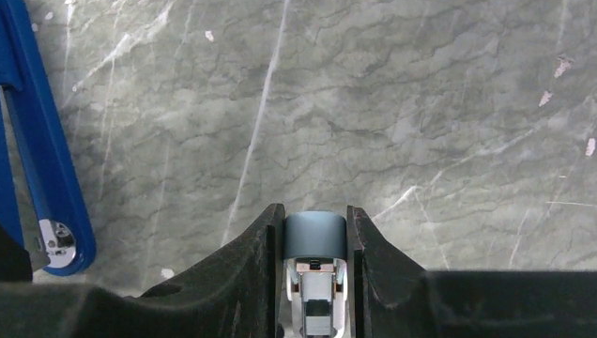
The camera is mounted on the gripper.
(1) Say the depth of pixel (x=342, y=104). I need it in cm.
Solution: 19.6
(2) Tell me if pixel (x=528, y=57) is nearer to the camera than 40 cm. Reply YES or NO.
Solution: YES
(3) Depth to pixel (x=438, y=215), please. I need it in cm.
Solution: 19.8
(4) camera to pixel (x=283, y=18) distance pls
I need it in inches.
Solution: 7.6
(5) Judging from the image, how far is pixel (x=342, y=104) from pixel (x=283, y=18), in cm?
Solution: 4.9
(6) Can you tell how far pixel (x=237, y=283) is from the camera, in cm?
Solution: 8.1
